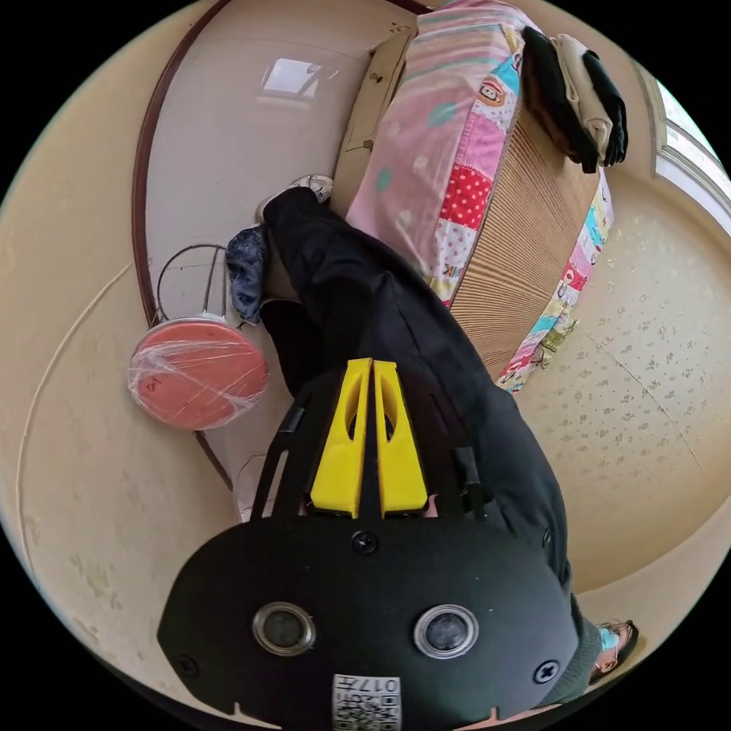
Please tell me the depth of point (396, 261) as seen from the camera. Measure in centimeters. about 38.8 cm
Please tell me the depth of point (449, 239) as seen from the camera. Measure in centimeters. about 33.9 cm
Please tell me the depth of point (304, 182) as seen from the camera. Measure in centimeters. about 56.4 cm
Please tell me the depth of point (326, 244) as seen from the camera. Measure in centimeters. about 42.7 cm
